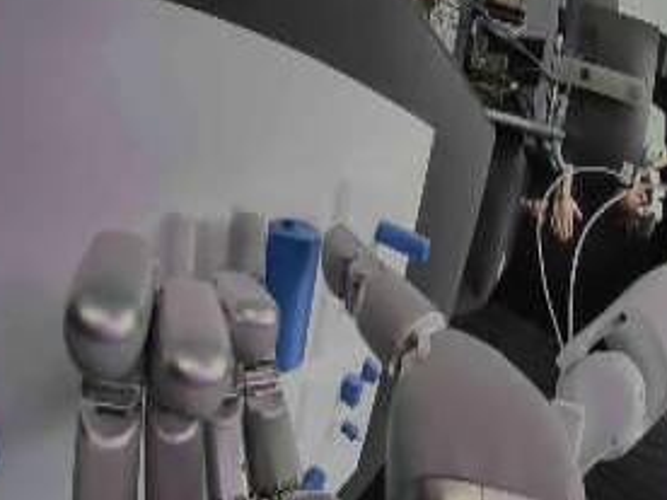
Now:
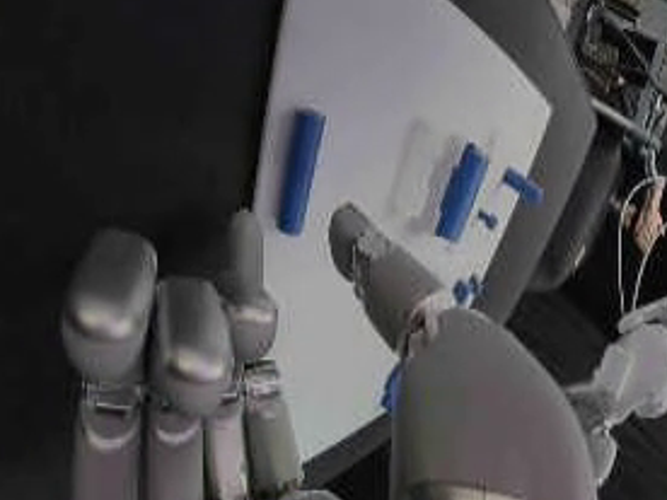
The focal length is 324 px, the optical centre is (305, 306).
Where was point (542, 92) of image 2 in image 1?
[422, 118]
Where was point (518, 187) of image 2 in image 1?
[398, 247]
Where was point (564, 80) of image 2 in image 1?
[446, 92]
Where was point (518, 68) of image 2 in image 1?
[368, 87]
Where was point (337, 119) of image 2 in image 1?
out of view
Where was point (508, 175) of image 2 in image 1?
[383, 234]
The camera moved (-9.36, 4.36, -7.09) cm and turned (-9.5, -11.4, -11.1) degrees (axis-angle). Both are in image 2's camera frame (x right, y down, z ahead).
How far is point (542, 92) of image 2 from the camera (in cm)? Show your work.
In image 1: (422, 118)
Lens distortion: too large to triangulate
Depth by eye ~ 27.5 cm
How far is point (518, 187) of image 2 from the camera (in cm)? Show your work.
In image 1: (398, 247)
Lens distortion: too large to triangulate
Depth by eye ~ 28.0 cm
